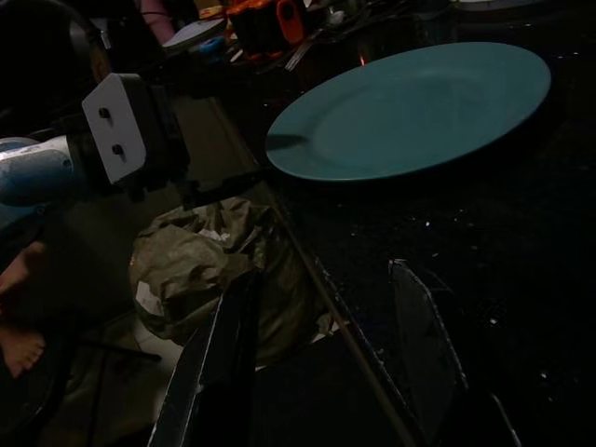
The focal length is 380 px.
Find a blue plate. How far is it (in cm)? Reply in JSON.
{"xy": [413, 111], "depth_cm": 32.7}
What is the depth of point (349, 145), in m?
0.32
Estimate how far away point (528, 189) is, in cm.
22.5
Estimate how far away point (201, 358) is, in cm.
7.2
